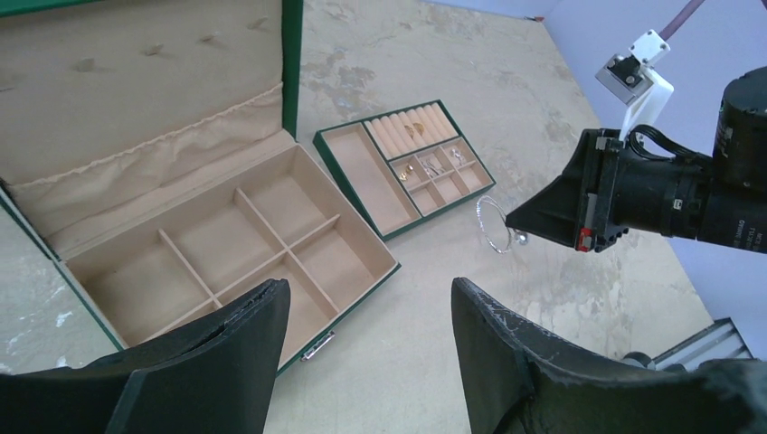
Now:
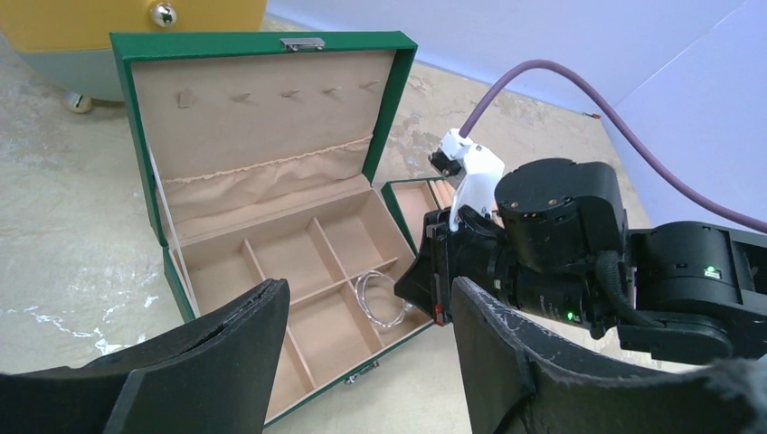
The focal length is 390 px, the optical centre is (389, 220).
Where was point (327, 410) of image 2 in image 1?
[291, 386]
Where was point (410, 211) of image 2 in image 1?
[348, 159]
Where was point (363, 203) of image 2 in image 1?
[292, 161]
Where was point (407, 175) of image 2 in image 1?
[340, 120]
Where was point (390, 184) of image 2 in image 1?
[321, 134]
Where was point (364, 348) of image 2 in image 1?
[320, 314]
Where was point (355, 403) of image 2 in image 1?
[320, 373]
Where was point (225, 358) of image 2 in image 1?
on the gripper
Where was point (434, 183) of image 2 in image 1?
[370, 124]
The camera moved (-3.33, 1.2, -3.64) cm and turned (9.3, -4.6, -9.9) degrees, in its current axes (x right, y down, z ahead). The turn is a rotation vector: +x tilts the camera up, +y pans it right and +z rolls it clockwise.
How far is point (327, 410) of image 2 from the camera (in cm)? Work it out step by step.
Same point in image 1: (291, 386)
Lens distortion: small
With the camera's turn undone = (291, 386) rotated by (-9.3, 4.6, 9.9) degrees = (283, 444)
Disparity in x = 283 - 327 = -44 px
Pixels from centre = 283 - 389 = -106 px
Depth = (focal length * move right - pixels from centre * move ahead) / disparity = (390 * (-3.33) - (-106) * (-3.64)) / (-44) = (-1298.7 - 385.84) / (-44) = -1684.54 / (-44) = 38.3 cm
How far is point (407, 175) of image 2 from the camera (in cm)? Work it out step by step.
Same point in image 1: (340, 120)
Lens distortion: small
With the camera's turn undone = (340, 120) rotated by (-9.3, 4.6, 9.9) degrees = (384, 181)
Disparity in x = 384 - 407 = -23 px
Pixels from centre = 384 - 389 = -5 px
Depth = (focal length * move right - pixels from centre * move ahead) / disparity = (390 * (-3.33) - (-5) * (-3.64)) / (-23) = (-1298.7 - 18.2) / (-23) = -1316.9 / (-23) = 57.3 cm
